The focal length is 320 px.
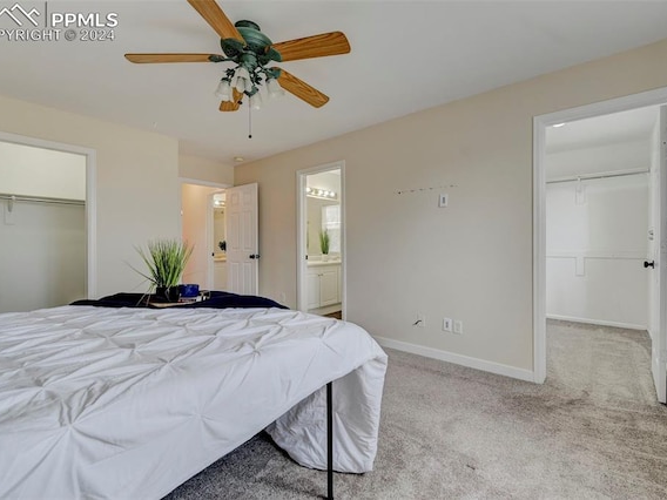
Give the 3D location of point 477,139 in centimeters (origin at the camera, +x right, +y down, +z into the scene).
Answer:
(131, -101, 282)

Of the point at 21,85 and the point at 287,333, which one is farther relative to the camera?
the point at 21,85

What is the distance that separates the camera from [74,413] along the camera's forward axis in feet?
2.30

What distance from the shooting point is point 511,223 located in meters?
2.64

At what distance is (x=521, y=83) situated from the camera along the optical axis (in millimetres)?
2564

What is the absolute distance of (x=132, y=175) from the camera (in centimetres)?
373

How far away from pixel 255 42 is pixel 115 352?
1687 millimetres

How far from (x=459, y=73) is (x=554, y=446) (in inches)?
103

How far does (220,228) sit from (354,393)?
5561 mm

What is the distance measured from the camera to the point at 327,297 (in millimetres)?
5114

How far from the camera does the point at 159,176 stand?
3.94 m

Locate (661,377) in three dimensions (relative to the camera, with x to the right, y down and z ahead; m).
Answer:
(2.34, 0.91, 2.15)

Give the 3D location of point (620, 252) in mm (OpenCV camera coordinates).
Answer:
(3829, 41, 4045)

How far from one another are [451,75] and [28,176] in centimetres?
466

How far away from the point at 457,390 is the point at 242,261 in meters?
3.73

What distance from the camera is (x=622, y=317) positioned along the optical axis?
4017 millimetres

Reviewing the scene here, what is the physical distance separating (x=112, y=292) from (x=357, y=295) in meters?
2.73

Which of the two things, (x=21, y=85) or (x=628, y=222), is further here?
(x=628, y=222)

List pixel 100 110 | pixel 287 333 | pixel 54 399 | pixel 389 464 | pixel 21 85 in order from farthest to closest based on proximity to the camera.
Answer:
pixel 100 110, pixel 21 85, pixel 389 464, pixel 287 333, pixel 54 399

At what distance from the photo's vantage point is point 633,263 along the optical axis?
3978 mm

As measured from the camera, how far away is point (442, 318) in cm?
306

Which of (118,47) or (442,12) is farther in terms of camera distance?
(118,47)

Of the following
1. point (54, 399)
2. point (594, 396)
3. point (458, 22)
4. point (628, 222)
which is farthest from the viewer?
point (628, 222)
